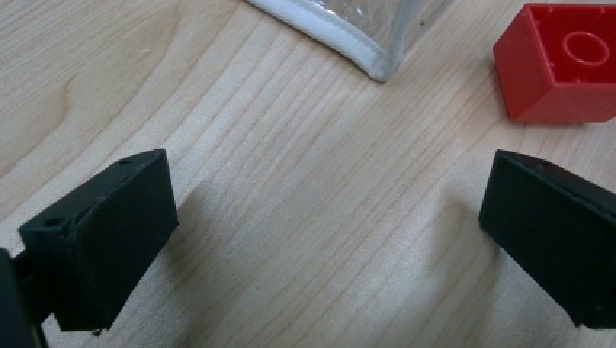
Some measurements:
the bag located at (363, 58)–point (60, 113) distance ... 109 millimeters.
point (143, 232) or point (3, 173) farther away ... Point (3, 173).
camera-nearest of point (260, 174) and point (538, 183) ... Point (538, 183).
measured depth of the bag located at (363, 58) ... 115 millimeters.
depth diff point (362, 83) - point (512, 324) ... 28 millimeters.
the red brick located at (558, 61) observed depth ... 99 millimeters.
